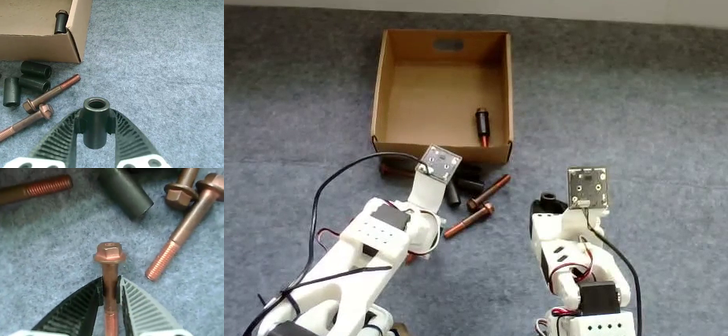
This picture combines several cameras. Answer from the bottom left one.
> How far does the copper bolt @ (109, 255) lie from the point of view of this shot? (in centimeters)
Approximately 10.2cm.
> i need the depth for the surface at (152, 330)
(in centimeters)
I'd say 7.9cm.
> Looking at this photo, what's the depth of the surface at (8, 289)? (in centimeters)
It's 12.6cm away.
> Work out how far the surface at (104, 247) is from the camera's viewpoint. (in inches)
It's about 4.0in away.
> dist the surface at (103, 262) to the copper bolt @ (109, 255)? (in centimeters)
It comes to 0.6cm.
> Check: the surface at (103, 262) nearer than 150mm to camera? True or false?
true
